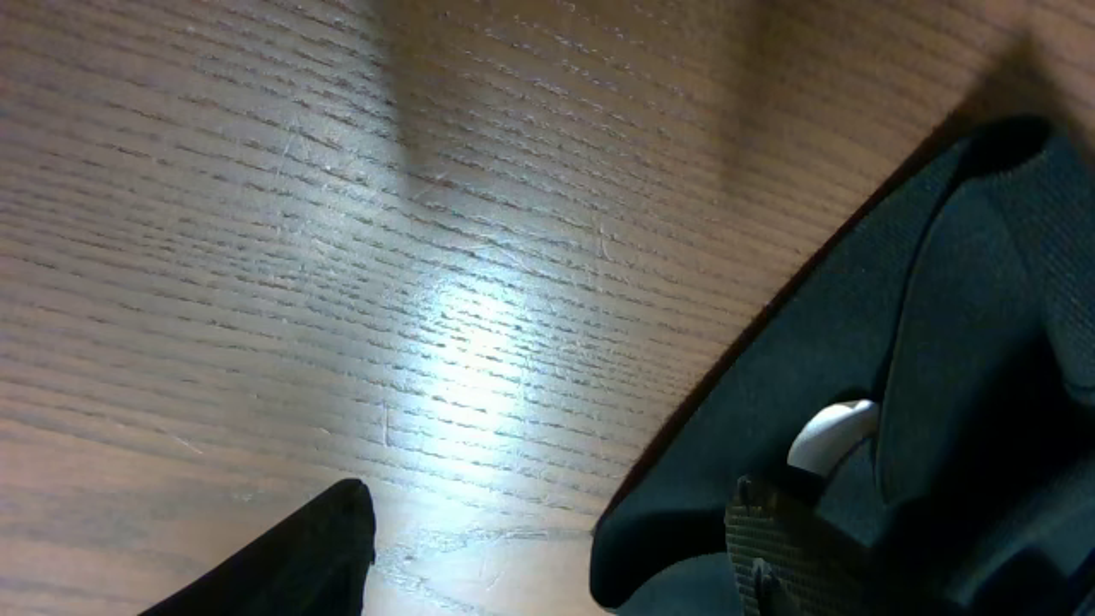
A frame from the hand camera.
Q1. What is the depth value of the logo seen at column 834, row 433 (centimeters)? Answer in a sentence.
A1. The camera is separated from the logo seen at column 834, row 433 by 16 cm.

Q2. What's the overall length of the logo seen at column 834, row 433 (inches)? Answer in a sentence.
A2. The longest visible dimension of the logo seen at column 834, row 433 is 1 in.

